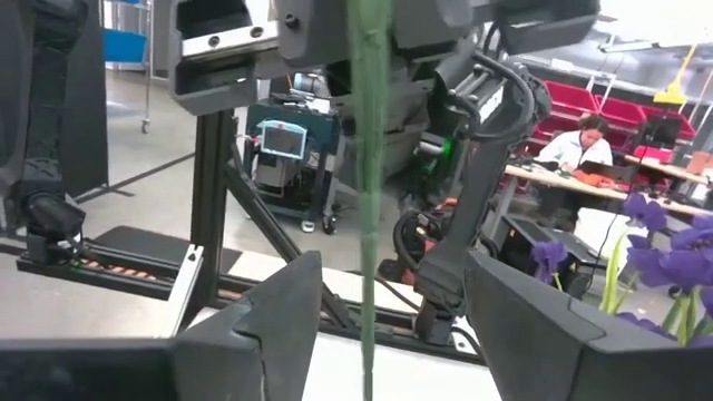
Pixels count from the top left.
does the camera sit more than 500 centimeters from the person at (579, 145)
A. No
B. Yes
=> A.
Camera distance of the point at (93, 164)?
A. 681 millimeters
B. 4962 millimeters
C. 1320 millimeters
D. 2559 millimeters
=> D.
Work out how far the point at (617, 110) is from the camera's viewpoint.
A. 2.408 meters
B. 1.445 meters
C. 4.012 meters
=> C.
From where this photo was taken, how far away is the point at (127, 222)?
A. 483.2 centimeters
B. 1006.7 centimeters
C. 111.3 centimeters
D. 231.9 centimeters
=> D.
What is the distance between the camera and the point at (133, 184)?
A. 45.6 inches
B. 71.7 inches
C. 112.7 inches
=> C.
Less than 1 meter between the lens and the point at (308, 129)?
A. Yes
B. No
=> B.
